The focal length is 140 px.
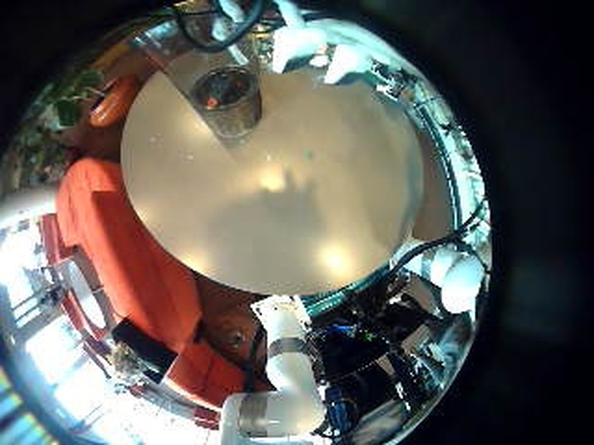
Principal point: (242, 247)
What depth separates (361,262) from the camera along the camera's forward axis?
0.818ft

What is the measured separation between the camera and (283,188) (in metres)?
0.243

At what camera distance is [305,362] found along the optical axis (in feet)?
0.664

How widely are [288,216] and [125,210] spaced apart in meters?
0.804

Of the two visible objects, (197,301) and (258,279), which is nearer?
(258,279)

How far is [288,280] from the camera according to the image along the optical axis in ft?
0.934

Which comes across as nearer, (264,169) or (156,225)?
(264,169)

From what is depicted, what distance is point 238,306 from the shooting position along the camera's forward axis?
112.4 cm

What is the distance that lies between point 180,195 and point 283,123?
0.260m

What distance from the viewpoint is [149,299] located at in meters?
0.624

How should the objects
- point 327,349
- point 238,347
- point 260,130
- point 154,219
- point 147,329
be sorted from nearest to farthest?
point 260,130 < point 154,219 < point 327,349 < point 147,329 < point 238,347

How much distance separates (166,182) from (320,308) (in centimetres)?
54.1

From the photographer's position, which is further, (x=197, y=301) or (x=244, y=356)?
(x=244, y=356)

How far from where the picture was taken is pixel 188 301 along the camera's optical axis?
96.4 cm

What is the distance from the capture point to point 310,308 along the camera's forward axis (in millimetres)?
377

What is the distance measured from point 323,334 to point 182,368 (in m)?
1.153

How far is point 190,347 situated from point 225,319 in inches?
16.49

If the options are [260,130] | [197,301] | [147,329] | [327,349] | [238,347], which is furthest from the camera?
[238,347]

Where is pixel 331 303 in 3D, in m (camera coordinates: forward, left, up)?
(0.363, -0.274, -0.174)

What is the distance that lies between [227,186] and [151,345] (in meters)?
0.867

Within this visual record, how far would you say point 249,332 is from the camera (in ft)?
3.872

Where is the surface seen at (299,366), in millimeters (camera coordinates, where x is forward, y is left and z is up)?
(194, -107, -223)

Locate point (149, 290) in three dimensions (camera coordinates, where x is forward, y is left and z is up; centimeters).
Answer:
(63.8, 49.4, -23.2)
